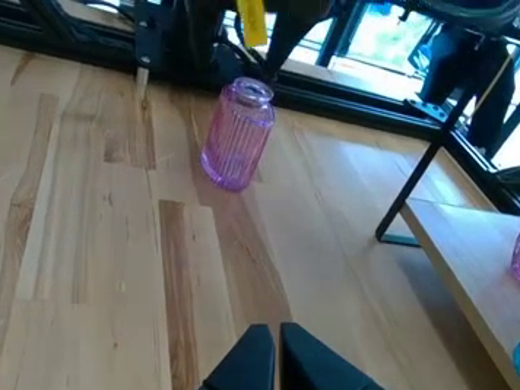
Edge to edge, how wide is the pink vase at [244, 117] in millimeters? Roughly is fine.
approx. 49 mm
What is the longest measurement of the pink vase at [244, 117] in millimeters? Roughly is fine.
approx. 92 mm
